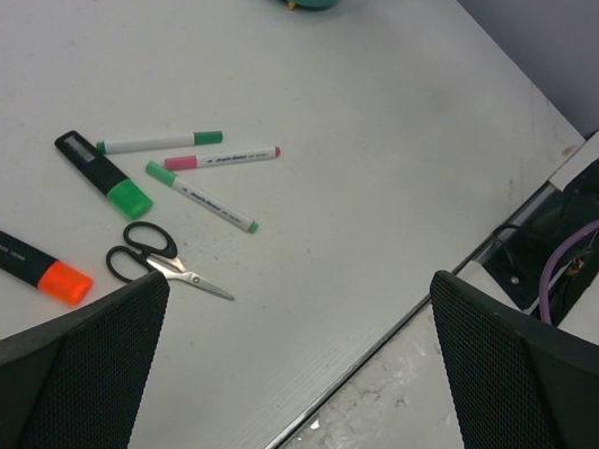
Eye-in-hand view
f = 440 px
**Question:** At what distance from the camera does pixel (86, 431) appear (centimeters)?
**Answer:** approximately 9.9 cm

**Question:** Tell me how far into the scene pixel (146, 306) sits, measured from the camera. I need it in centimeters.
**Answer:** approximately 13.3 cm

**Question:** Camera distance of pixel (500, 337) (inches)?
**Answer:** approximately 3.7 in

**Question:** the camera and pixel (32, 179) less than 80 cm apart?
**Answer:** yes

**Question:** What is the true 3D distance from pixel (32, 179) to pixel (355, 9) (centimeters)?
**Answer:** approximately 48.0 cm

